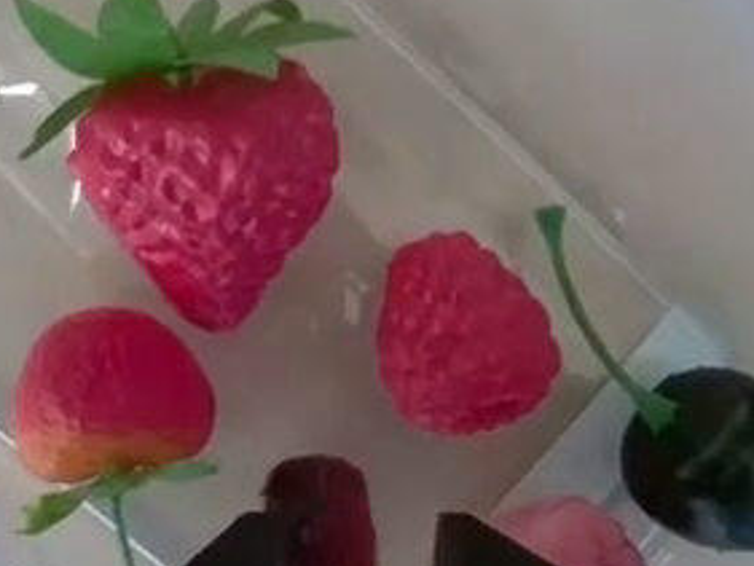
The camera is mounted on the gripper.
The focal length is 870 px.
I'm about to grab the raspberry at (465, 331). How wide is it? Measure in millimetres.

23 millimetres

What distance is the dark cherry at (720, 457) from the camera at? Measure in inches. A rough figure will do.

Maybe 5 inches.

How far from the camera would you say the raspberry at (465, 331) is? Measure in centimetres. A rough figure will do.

It's about 11 centimetres away.

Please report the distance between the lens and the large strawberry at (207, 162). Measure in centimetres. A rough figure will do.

It's about 10 centimetres away.

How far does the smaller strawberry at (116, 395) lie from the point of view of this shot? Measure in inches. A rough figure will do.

Maybe 4 inches.

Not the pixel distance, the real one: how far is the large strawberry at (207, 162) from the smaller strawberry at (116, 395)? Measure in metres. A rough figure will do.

About 0.03 metres apart.

